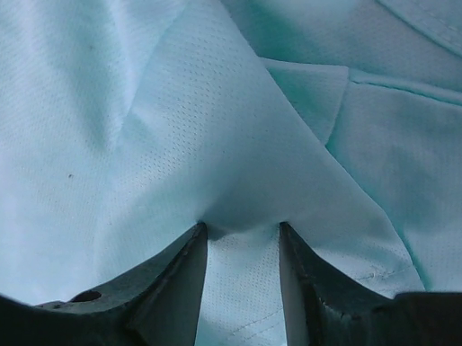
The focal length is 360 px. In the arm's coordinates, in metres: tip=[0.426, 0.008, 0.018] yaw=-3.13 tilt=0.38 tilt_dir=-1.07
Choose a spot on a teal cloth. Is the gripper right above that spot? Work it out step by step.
Teal cloth: pixel (356, 109)
Going straight down, the gripper lands at: (241, 232)
Error right in the picture ≈ 0.041 m
Error up in the picture ≈ 0.055 m
Picture right, in the arm's axes = (cos(yaw), sin(yaw)) = (cos(-3.13), sin(-3.13)) = (-1.000, -0.012)
Picture up, in the arm's axes = (-sin(yaw), cos(yaw)) = (0.012, -1.000)
Move = error right × picture right + error up × picture up = 0.041 × (-1.000, -0.012) + 0.055 × (0.012, -1.000) = (-0.040, -0.055) m
Target = tip + move = (0.426, 0.008) + (-0.040, -0.055) = (0.386, -0.047) m
Length of the move = √((-0.040)² + (-0.055)²) = 0.068 m
Lined up (within 0.02 m)? 0.068 ≥ 0.02, so no
